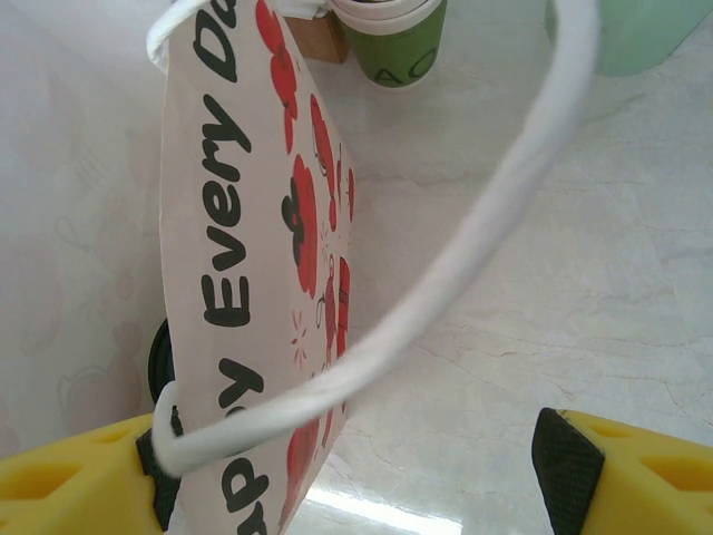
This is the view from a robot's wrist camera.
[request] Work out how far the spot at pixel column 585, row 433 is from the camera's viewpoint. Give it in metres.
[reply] 0.076 metres
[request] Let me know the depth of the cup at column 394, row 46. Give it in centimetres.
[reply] 29.2 centimetres
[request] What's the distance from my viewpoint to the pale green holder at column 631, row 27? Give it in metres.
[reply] 0.287 metres
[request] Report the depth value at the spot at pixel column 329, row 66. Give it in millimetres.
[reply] 381 millimetres
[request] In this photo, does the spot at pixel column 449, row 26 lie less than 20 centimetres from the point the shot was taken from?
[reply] no
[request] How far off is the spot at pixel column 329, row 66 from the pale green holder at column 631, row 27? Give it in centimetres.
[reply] 22.6 centimetres
